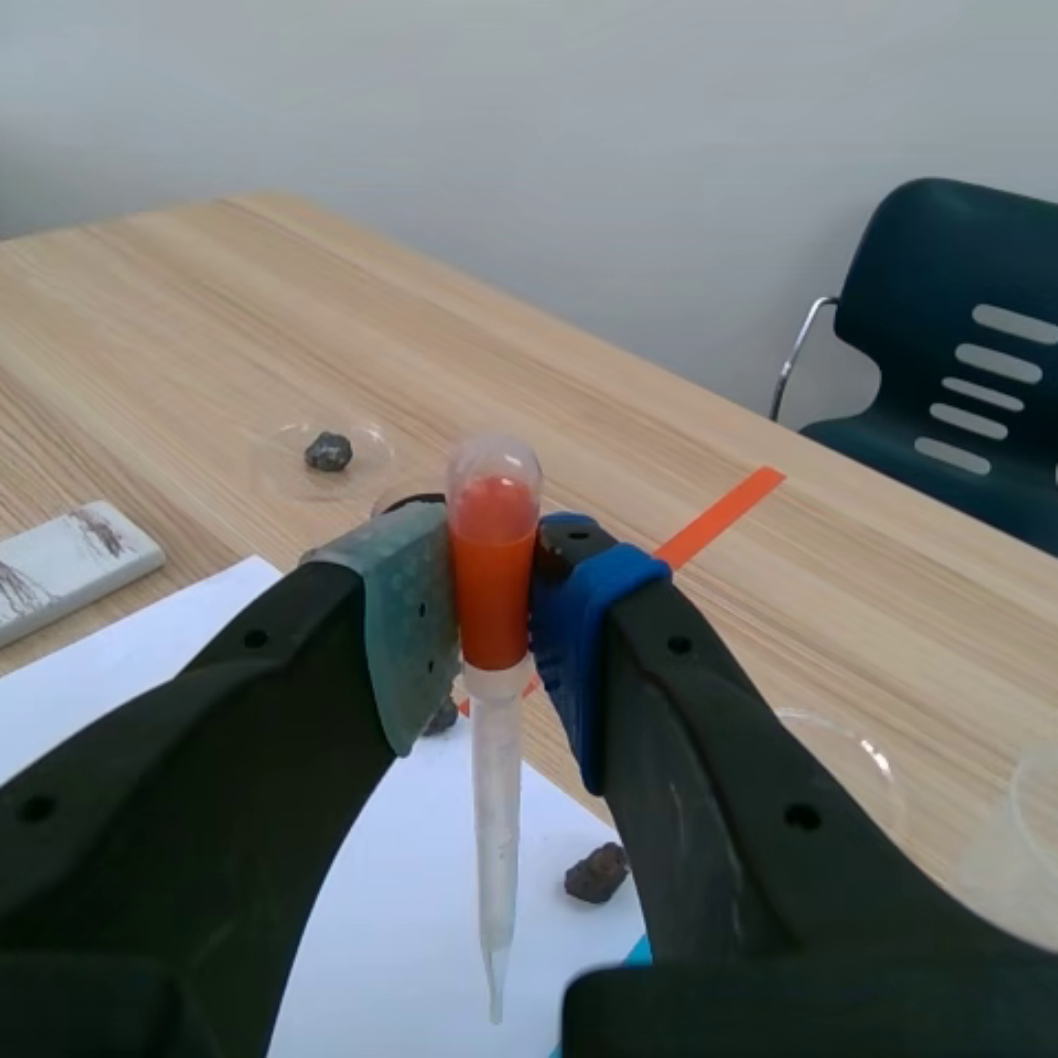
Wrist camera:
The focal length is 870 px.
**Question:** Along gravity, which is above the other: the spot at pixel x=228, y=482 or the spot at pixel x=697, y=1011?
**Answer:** spot at pixel x=697, y=1011

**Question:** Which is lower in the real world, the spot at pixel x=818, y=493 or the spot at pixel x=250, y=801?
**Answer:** spot at pixel x=818, y=493

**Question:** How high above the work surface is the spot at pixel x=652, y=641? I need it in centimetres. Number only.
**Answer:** 28.2

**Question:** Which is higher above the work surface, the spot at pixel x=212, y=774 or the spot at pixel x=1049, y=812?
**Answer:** spot at pixel x=212, y=774

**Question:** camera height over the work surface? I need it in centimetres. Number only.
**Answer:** 34.4

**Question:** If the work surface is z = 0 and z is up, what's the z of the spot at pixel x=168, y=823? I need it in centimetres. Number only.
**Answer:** 28.2

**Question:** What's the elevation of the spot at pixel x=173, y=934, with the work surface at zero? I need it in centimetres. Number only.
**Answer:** 27.4

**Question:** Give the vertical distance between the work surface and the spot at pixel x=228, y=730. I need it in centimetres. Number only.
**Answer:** 28.2

